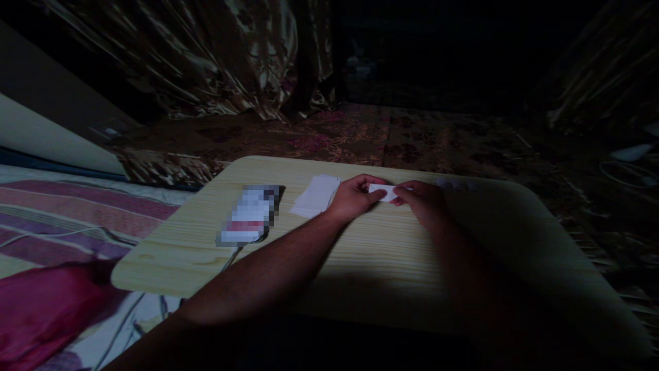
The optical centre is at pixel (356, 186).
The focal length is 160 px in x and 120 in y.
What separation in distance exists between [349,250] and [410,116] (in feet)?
3.994

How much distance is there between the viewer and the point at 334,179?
409mm

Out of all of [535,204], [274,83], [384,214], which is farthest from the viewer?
[274,83]

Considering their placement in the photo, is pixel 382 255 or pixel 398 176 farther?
pixel 398 176

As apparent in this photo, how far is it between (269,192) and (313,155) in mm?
464

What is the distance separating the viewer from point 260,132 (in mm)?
881

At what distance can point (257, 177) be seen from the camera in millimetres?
402

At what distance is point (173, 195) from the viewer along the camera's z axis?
73.9 centimetres

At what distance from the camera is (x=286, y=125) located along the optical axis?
945mm

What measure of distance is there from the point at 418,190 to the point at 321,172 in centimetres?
24.7

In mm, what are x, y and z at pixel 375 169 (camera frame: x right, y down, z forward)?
(53, -63, 454)

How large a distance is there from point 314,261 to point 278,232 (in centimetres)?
10.6

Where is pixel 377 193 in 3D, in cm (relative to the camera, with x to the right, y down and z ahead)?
(3.9, 1.7, 30.3)

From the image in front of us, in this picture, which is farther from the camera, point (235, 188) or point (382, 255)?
point (235, 188)

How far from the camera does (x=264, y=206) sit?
33.7 cm

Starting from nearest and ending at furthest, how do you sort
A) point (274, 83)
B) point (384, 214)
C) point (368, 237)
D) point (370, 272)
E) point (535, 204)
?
point (370, 272)
point (368, 237)
point (384, 214)
point (535, 204)
point (274, 83)

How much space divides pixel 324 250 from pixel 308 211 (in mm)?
113

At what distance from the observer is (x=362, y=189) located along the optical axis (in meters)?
0.326

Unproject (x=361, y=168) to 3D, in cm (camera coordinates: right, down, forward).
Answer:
(1.3, -6.7, 45.3)

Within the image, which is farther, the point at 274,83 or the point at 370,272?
the point at 274,83

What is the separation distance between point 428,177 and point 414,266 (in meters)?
0.279

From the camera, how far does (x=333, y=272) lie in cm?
26.0

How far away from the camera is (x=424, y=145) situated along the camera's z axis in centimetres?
87.3
